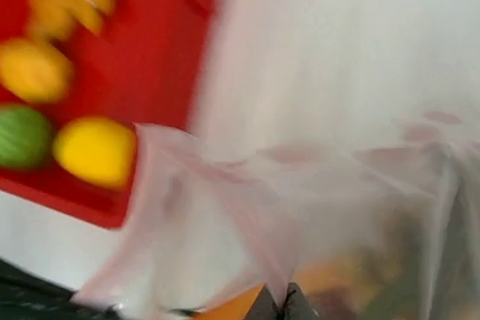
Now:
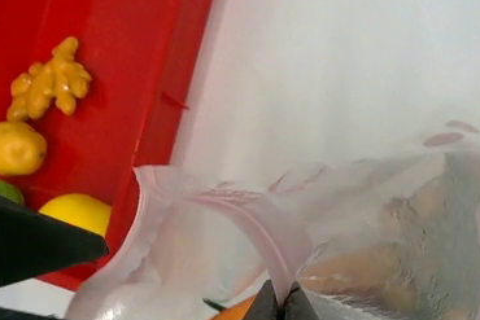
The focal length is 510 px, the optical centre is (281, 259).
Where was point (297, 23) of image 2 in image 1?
out of view
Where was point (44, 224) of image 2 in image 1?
moved
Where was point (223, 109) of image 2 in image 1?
[260, 20]
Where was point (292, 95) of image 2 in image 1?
out of view
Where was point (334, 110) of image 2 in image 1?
[388, 15]
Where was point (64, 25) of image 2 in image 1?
out of view
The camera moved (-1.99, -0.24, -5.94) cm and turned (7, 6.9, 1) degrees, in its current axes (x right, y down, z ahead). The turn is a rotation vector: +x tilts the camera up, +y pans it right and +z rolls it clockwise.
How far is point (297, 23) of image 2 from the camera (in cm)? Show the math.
In image 1: out of view, so can't triangulate
Depth by eye ≈ 54.5 cm
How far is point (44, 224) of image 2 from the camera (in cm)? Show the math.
In image 1: it moved, so can't triangulate
Depth by eye ≈ 26.1 cm
